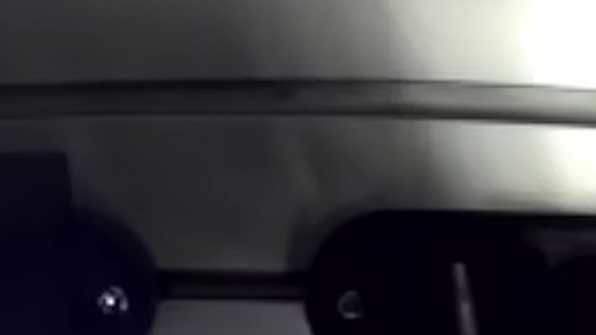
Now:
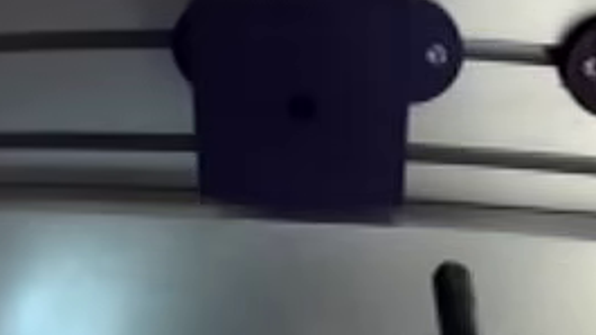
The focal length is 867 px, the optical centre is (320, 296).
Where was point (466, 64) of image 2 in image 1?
[166, 308]
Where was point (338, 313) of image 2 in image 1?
out of view
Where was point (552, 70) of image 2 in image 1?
[298, 310]
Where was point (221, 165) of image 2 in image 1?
out of view
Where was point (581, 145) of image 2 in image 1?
out of view
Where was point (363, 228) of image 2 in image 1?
out of view
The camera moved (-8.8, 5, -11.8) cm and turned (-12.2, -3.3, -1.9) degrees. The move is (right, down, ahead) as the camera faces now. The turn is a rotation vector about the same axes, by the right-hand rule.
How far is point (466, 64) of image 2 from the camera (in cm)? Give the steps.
Same point in image 1: (166, 308)
Lens distortion: too large to triangulate
Estimated depth ≈ 34.4 cm
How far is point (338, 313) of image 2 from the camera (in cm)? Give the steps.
Same point in image 1: out of view, so can't triangulate
Estimated depth ≈ 41.4 cm
